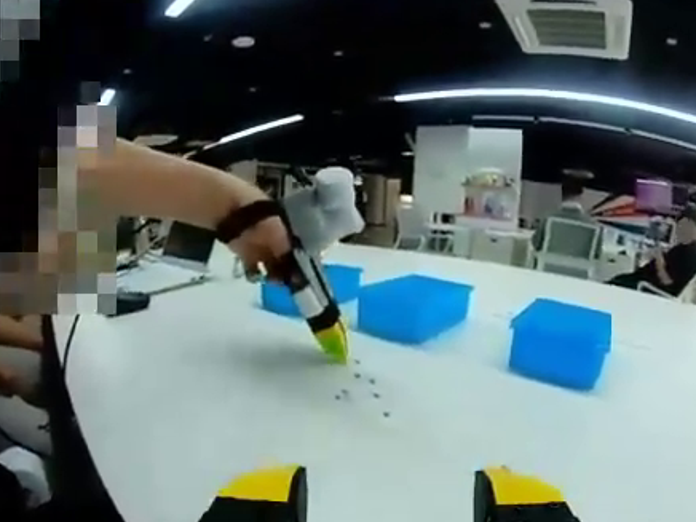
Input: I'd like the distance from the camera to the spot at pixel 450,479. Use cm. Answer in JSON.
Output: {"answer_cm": 18.3}
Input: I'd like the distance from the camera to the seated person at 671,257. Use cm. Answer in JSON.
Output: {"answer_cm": 134.0}
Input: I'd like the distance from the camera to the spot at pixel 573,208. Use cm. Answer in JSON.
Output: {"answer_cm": 226.1}
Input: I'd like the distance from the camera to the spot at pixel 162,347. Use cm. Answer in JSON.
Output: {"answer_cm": 39.3}
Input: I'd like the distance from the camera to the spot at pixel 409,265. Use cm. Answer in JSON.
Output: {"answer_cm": 97.5}
